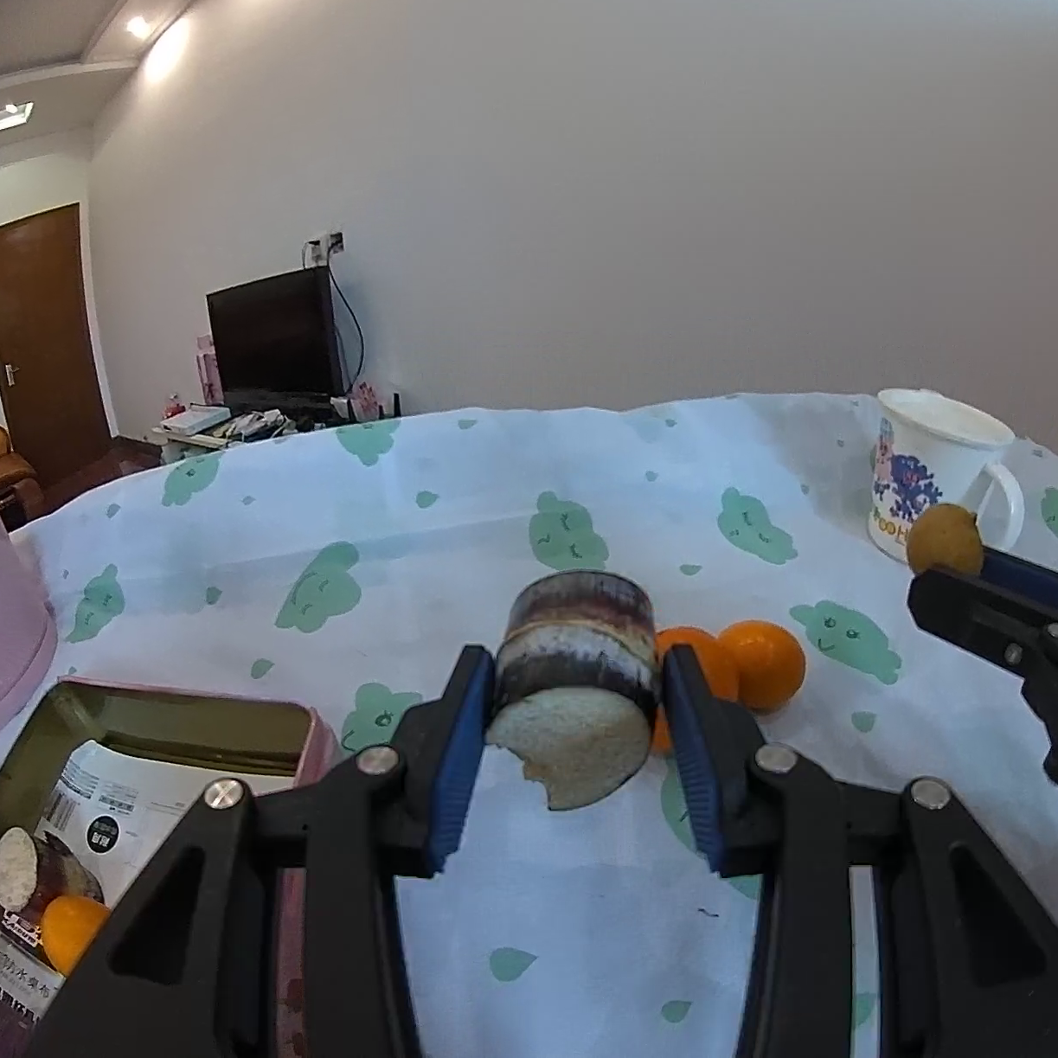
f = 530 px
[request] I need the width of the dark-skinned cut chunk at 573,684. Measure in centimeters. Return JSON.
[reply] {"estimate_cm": 3.4}
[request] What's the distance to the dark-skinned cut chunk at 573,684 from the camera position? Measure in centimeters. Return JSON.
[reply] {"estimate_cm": 9.9}
